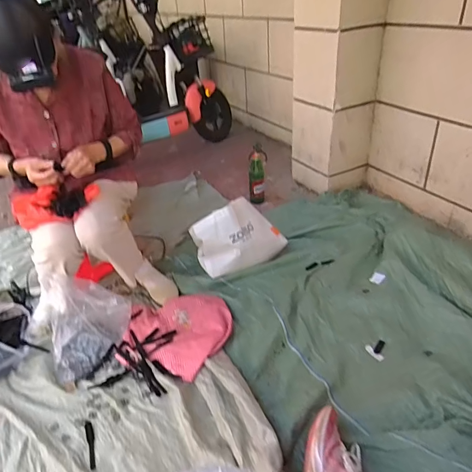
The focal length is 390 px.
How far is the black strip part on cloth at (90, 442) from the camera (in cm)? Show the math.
Edges: (88, 420), (94, 470)
True span ~ 12.2 cm
Apparent span = sqrt((94 - 88)**2 + (470 - 420)**2) = 50 px
Distance from the camera = focal length * true span / apparent span = 390 * 12.2 / 50 = 95.2 cm
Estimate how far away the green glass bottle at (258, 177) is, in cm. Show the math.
Edges: (257, 143), (257, 204)
True span ~ 29.1 cm
Apparent span = 204 - 143 = 61 px
Distance from the camera = focal length * true span / apparent span = 390 * 29.1 / 61 = 186.0 cm
